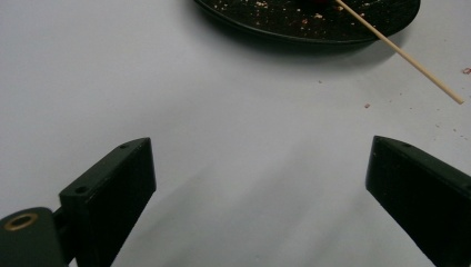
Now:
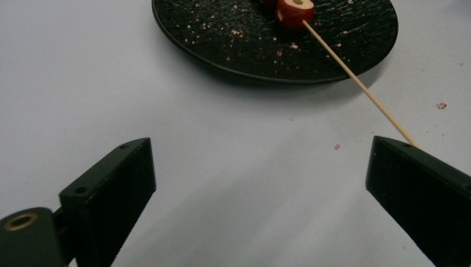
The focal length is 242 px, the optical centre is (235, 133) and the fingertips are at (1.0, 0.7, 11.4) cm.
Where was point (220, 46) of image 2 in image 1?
[247, 14]
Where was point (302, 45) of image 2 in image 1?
[326, 15]
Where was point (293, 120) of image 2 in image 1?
[322, 82]
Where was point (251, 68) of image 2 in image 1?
[280, 31]
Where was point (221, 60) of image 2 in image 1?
[250, 23]
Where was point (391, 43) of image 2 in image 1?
[415, 11]
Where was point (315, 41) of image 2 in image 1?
[338, 12]
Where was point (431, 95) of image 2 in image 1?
[455, 61]
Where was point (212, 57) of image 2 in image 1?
[241, 20]
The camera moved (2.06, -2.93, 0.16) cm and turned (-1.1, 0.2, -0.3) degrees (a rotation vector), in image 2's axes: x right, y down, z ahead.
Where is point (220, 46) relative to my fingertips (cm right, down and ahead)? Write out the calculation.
Match in image 1: (247, 14)
Lens distortion: small
Without the rotation = (247, 14) rotated by (1.1, -0.2, 0.3) degrees = (247, 8)
Shift in y = 8 - 46 = -38 px
Pixels from centre = 8 - 133 = -125 px
Depth = (focal length · move down - pixels from centre · move ahead) / shift = (242 · (-2.93) - (-125) · 0.16) / (-38) = (-709.06 - (-20)) / (-38) = -689.06 / (-38) = 18.1 cm
Right of the camera = (x - centre x) · depth / focal length = (220 - 235) · 18.1 / 242 = -1.1 cm
Down from the camera = (y - centre y) · depth / focal length = (46 - 133) · 18.1 / 242 = -6.5 cm
Offset = (right, down, depth) - fingertips = (-1.1, -6.5, 18.1) - (1.0, 0.7, 11.4) = (-2.1, -7.2, 6.7) cm
Is that point where the fingertips would close? no
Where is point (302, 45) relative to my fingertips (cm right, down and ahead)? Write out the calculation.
Match in image 1: (326, 15)
Lens distortion: small
Without the rotation = (326, 15) rotated by (1.1, -0.2, 0.3) degrees = (327, 10)
Shift in y = 10 - 45 = -35 px
Pixels from centre = 10 - 133 = -123 px
Depth = (focal length · move down - pixels from centre · move ahead) / shift = (242 · (-2.93) - (-123) · 0.16) / (-35) = (-709.06 - (-19.68)) / (-35) = -689.38 / (-35) = 19.7 cm
Right of the camera = (x - centre x) · depth / focal length = (302 - 235) · 19.7 / 242 = 5.5 cm
Down from the camera = (y - centre y) · depth / focal length = (45 - 133) · 19.7 / 242 = -7.2 cm
Offset = (right, down, depth) - fingertips = (5.5, -7.2, 19.7) - (1.0, 0.7, 11.4) = (4.5, -7.9, 8.3) cm
Is that point where the fingertips would close? no
